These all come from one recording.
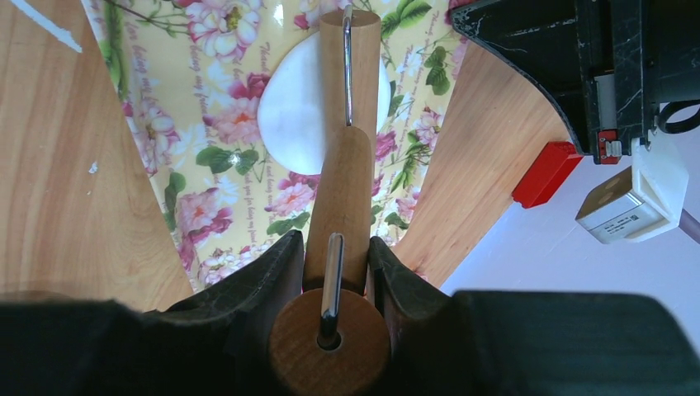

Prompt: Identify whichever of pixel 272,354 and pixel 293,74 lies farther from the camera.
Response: pixel 293,74

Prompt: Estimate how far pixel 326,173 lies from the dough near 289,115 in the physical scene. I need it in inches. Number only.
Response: 2.8

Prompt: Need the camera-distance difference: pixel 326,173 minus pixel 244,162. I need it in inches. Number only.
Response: -2.5

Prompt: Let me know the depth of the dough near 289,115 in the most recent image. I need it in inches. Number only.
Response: 8.4

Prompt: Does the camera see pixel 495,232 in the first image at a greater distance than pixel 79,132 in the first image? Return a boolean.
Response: True

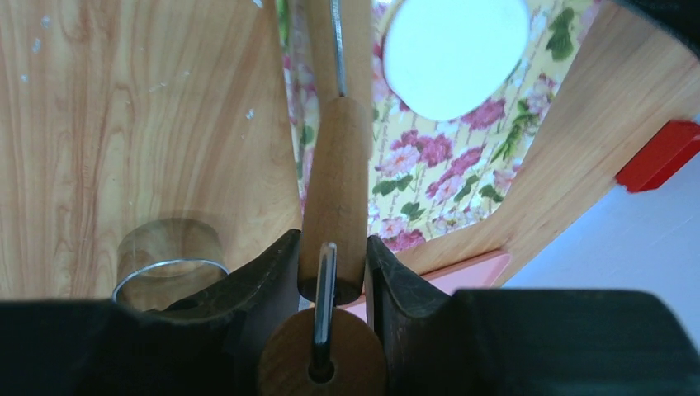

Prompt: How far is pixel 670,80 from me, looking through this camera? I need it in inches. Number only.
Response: 14.6

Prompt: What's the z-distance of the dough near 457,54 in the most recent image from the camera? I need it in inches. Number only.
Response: 8.4

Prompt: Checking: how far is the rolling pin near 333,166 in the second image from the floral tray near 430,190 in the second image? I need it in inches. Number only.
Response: 8.0

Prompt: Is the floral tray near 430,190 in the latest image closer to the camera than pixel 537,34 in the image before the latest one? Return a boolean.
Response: False

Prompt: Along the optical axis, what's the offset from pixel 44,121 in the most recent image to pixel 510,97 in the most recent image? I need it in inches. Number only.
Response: 4.6

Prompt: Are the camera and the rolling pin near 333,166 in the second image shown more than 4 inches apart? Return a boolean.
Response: True

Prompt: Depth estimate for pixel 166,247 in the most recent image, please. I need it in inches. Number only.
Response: 8.7

